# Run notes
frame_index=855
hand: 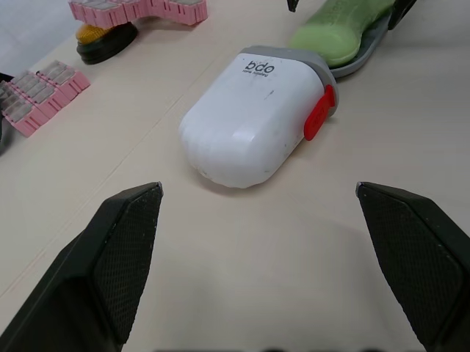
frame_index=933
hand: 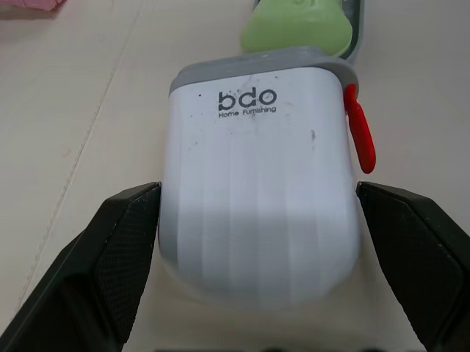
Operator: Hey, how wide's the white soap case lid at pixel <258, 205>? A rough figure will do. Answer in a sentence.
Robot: The width across the white soap case lid at pixel <258, 205> works out to 6 cm.
